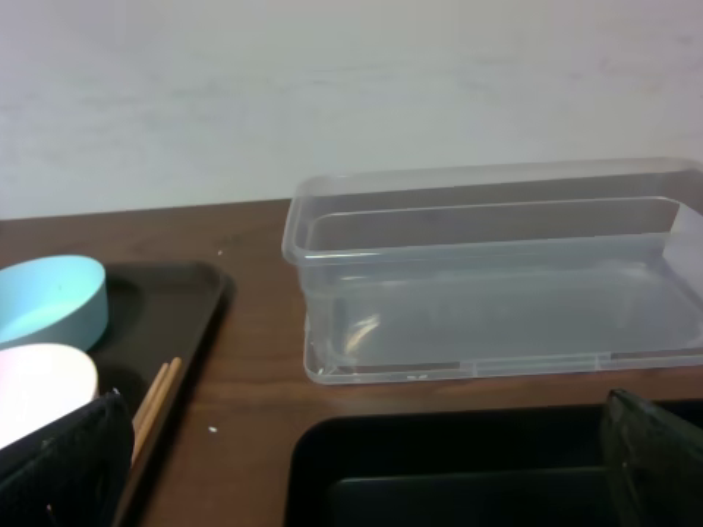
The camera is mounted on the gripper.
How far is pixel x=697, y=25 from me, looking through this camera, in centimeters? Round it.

~52 centimeters

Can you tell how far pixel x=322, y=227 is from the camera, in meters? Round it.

~0.37 meters

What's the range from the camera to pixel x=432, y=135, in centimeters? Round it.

~58 centimeters

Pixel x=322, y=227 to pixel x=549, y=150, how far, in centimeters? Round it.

~36 centimeters

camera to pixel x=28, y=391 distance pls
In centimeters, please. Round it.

~31 centimeters

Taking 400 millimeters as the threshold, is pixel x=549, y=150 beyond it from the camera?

yes

